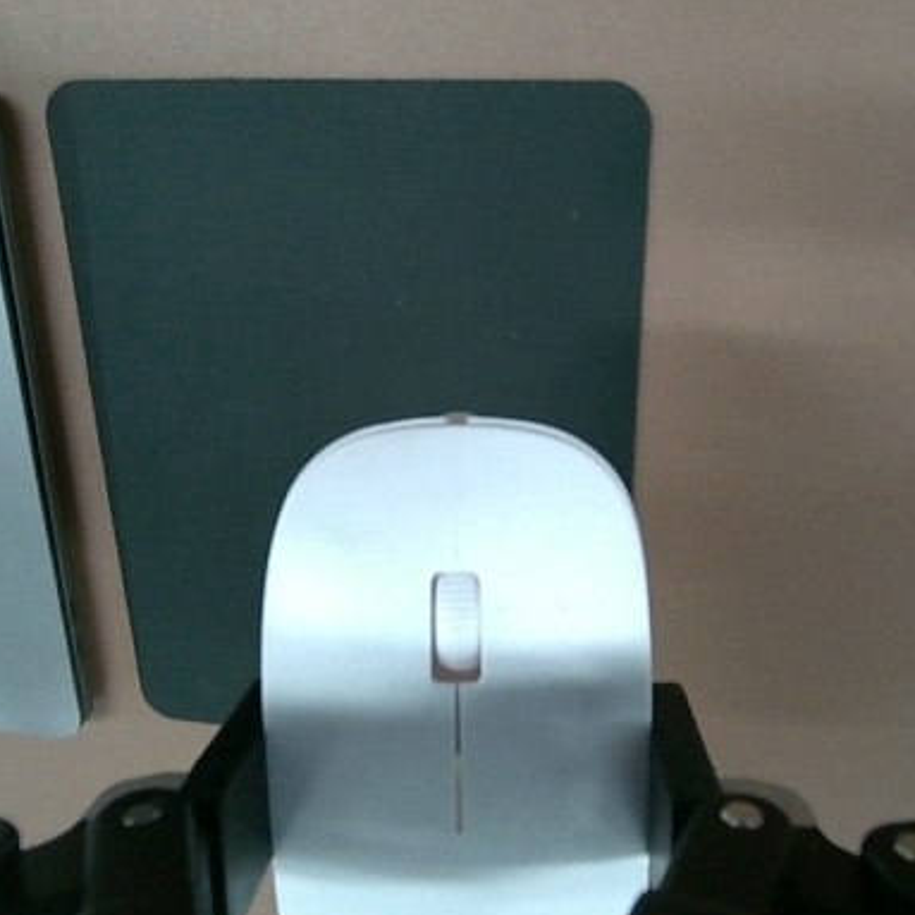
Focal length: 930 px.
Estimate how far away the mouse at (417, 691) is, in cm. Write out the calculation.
Actual size ≈ 5.7 cm
Edges: (261, 691), (651, 691)
Size in pixels = 651 − 261 = 390 px
Depth = focal length × actual size ÷ size in pixels = 930 × 5.7 ÷ 390 = 13.6 cm
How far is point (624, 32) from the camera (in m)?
0.22
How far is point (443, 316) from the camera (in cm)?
25.0
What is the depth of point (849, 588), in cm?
26.0
